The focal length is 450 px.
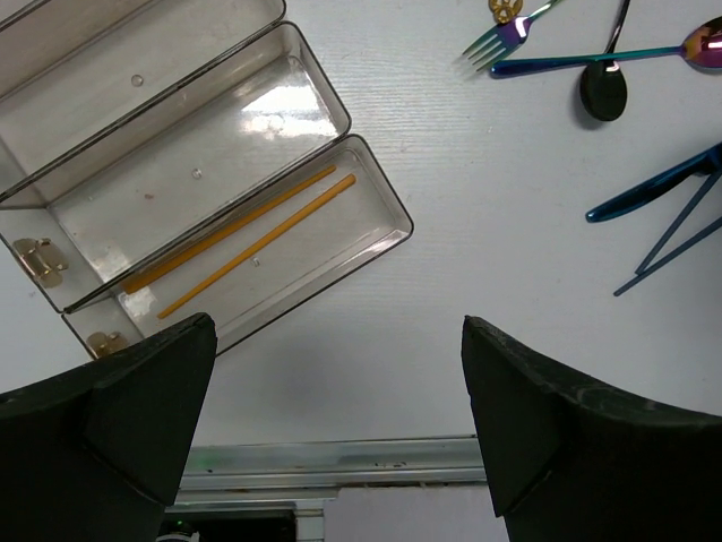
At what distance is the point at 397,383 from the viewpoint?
0.376 m

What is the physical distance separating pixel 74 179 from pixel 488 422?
33.3 cm

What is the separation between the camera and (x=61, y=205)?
0.331 metres

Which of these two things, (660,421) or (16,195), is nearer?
(660,421)

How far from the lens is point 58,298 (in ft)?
0.942

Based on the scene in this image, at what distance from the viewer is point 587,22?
0.345 m

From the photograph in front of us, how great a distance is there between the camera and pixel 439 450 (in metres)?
0.394

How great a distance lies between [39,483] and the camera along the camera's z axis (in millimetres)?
66

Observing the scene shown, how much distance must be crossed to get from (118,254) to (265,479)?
0.229m

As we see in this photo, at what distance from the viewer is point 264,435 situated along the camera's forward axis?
37.3cm

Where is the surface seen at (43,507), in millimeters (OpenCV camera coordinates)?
(-51, 38, 69)

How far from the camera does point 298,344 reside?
36.3 cm

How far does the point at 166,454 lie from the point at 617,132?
39.1 centimetres

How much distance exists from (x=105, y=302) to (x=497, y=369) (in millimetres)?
317

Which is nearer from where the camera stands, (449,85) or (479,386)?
(479,386)

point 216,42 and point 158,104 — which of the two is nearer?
point 158,104

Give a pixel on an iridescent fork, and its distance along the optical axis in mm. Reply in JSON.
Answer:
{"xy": [508, 26], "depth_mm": 339}

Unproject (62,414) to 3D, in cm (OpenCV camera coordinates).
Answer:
(-4.9, 2.4, 7.2)
